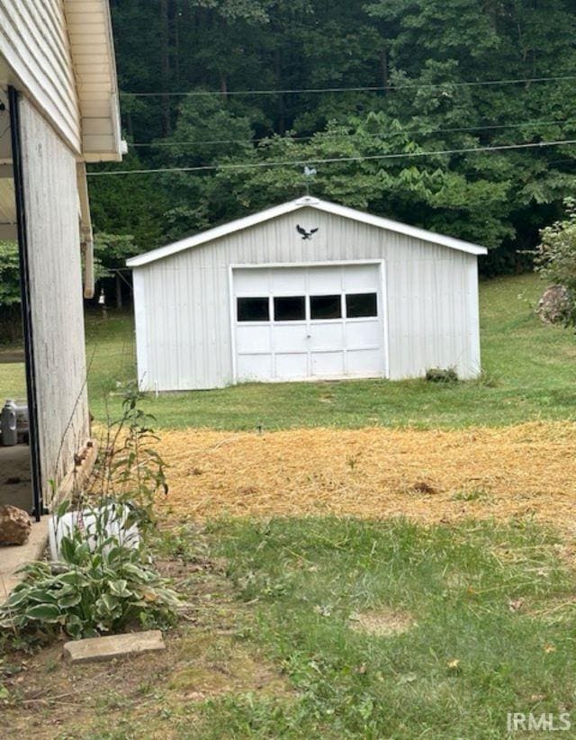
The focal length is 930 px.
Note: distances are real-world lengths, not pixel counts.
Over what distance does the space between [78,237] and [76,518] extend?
185 inches

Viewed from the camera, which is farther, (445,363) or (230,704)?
(445,363)

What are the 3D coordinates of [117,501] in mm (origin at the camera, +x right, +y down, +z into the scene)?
(-847, 655, 4598)

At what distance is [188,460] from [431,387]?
795 centimetres

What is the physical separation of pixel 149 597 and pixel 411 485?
3.18 metres

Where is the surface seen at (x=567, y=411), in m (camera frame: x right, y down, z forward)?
(3.31, 0.50, 10.95)

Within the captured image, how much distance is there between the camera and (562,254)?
1219 centimetres

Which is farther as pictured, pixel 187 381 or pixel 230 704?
pixel 187 381

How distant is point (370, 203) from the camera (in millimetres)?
31922

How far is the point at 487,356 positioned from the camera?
64.2ft

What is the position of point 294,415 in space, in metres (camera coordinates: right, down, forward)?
(0.09, 0.62, 12.62)

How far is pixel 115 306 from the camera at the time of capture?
106ft

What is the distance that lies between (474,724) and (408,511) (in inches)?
121

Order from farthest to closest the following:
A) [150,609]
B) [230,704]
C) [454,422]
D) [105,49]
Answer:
[454,422], [105,49], [150,609], [230,704]

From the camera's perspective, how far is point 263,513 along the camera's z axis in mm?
6113

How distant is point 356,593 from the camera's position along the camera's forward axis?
421 cm

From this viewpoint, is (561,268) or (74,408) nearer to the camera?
(74,408)

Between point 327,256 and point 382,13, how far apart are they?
22.8m

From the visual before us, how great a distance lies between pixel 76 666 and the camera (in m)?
3.47

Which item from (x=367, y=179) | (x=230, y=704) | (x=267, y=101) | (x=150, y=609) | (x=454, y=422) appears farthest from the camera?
(x=267, y=101)

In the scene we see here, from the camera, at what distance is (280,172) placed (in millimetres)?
31328

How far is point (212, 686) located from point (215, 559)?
5.77 feet

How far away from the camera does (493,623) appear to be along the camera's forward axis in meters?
3.77
